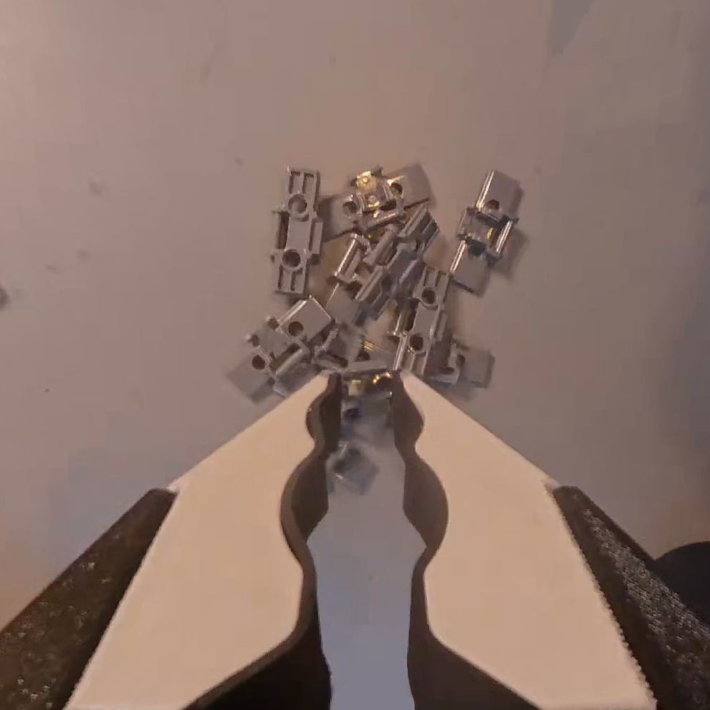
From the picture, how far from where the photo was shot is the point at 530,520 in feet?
0.282

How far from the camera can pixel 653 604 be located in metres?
0.071

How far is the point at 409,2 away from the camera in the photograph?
7.71 inches

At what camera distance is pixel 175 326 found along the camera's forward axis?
0.189 metres

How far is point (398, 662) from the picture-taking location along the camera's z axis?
205mm

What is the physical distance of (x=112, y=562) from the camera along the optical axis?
0.080m

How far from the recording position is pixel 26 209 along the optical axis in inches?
7.14

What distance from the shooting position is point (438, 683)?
0.220 feet

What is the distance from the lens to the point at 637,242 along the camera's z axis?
0.211m
